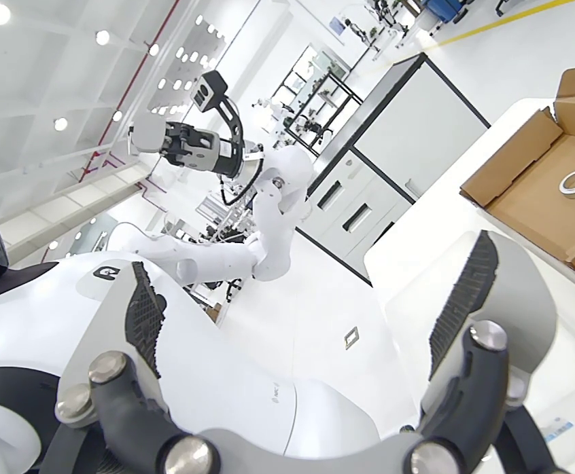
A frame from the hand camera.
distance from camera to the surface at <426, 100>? Roughly 1019 mm
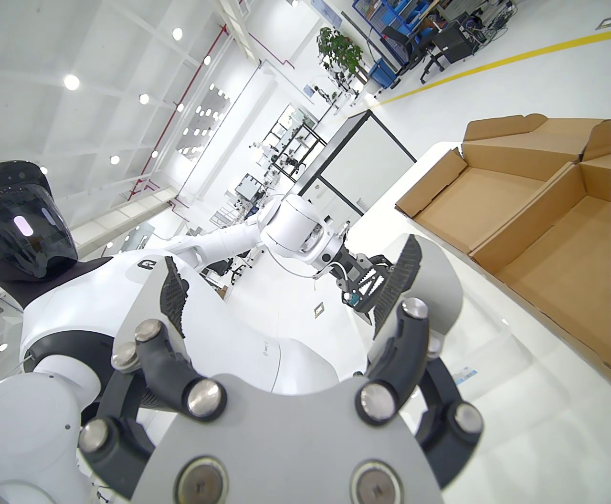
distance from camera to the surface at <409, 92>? Roughly 3493 mm
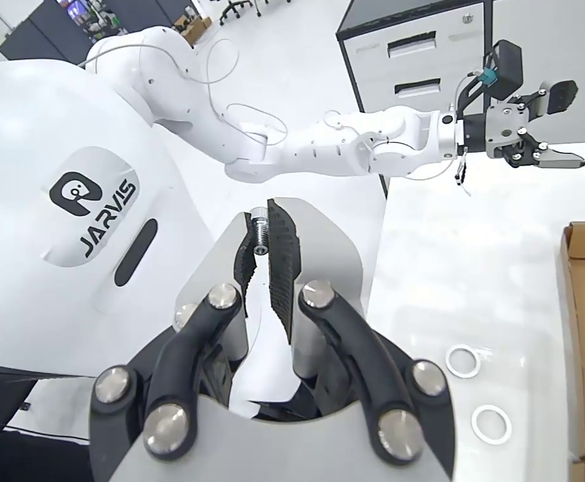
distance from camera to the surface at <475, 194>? Roughly 628 mm
